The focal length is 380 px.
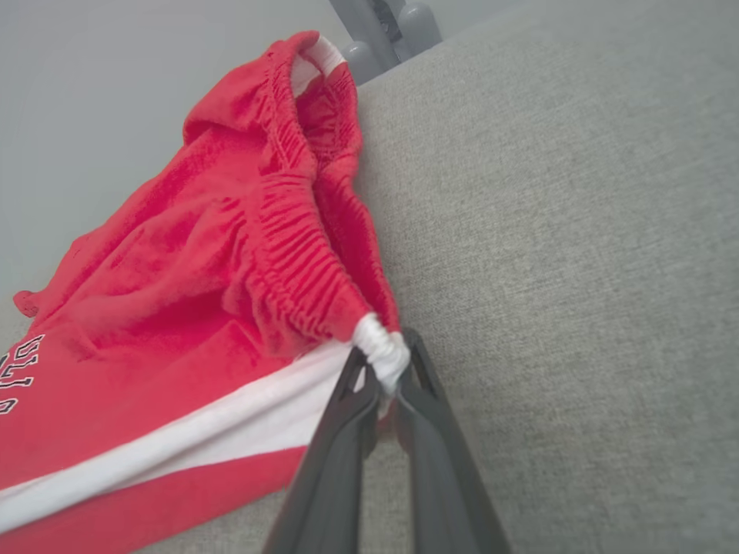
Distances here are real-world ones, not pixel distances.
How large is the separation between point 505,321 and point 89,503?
0.164 metres

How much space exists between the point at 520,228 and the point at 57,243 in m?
0.807

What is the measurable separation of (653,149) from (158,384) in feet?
0.621

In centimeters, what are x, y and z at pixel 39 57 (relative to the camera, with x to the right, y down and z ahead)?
(-35.6, -23.7, 41.8)

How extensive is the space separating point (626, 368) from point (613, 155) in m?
0.071

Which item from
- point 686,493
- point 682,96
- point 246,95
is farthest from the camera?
point 246,95

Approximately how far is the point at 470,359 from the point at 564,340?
27 millimetres

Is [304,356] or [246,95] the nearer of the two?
[304,356]

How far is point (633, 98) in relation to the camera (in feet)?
0.420

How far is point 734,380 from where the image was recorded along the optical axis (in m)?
0.080

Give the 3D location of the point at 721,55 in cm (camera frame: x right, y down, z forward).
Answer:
(11.6, -7.3, 12.0)

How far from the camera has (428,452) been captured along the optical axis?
6.4cm

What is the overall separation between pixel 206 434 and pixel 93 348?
0.084 meters

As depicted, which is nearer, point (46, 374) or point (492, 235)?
point (492, 235)

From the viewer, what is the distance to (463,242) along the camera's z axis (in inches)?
5.27

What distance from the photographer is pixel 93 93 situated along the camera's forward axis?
0.458 metres

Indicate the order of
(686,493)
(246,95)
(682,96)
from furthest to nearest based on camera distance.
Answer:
(246,95) → (682,96) → (686,493)

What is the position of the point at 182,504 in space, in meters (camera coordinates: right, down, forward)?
(-0.066, 0.080, 0.127)

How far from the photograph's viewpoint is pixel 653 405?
8.6 centimetres

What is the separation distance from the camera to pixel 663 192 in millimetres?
108

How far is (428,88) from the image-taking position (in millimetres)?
190

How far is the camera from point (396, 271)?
0.467ft
